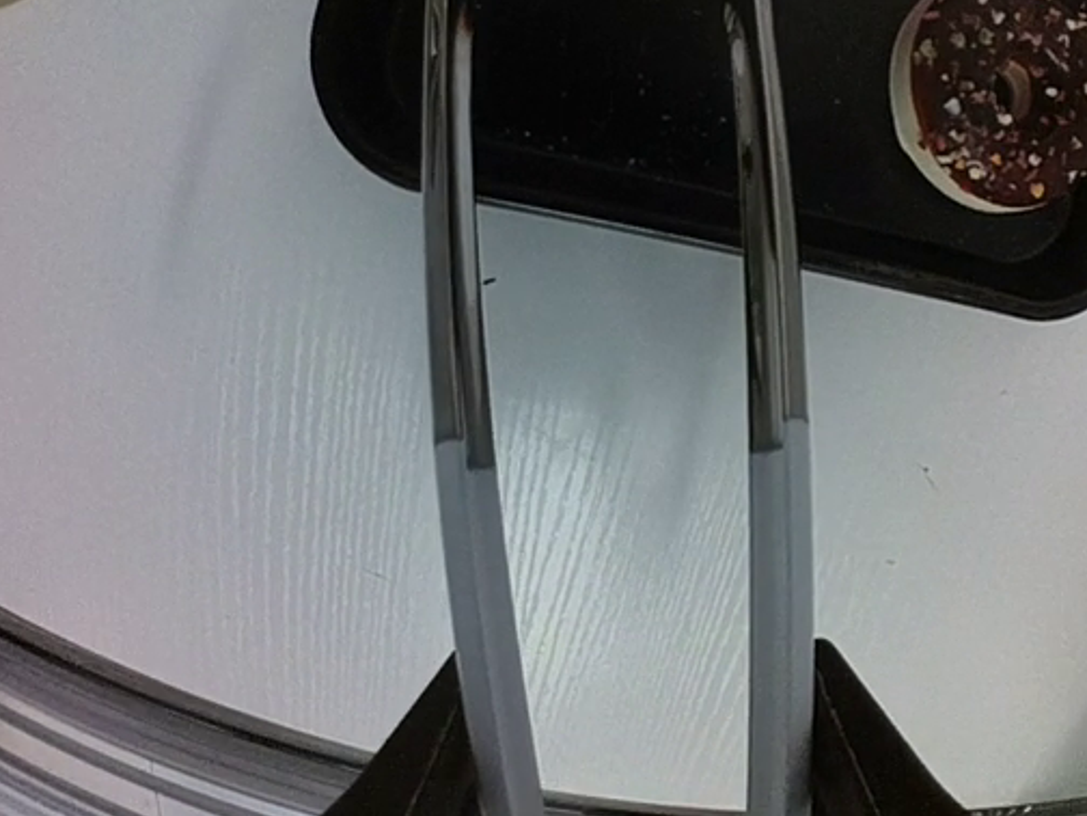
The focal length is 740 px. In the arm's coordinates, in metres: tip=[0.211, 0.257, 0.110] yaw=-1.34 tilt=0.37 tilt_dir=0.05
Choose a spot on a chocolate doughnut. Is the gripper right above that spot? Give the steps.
Chocolate doughnut: at (1001, 98)
Where the gripper would land: (616, 447)
Gap right in the picture ≈ 0.108 m
Gap up in the picture ≈ 0.099 m
Picture right, in the arm's axes = (cos(yaw), sin(yaw)) = (cos(-1.34), sin(-1.34)) = (0.229, -0.973)
Picture up, in the arm's axes = (-sin(yaw), cos(yaw)) = (0.973, 0.229)
Move = gap right · picture right + gap up · picture up = 0.108 · (0.229, -0.973) + 0.099 · (0.973, 0.229) = (0.121, -0.082) m
Target = tip + move = (0.211, 0.257) + (0.121, -0.082) = (0.332, 0.175) m
Distance to move = √(0.121² + (-0.082)²) = 0.146 m
Lined up (within 0.02 m)? 0.146 ≥ 0.02, so no
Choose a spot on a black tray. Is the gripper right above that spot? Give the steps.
Black tray: at (600, 65)
Where the gripper would land: (616, 447)
Gap right in the picture ≈ -0.003 m
Gap up in the picture ≈ 0.106 m
Picture right, in the arm's axes = (cos(yaw), sin(yaw)) = (cos(-1.34), sin(-1.34)) = (0.229, -0.973)
Picture up, in the arm's axes = (-sin(yaw), cos(yaw)) = (0.973, 0.229)
Move = gap right · picture right + gap up · picture up = -0.003 · (0.229, -0.973) + 0.106 · (0.973, 0.229) = (0.102, 0.027) m
Target = tip + move = (0.211, 0.257) + (0.102, 0.027) = (0.313, 0.284) m
Distance to move = √(0.102² + 0.027²) = 0.106 m
Lined up (within 0.02 m)? 0.106 ≥ 0.02, so no
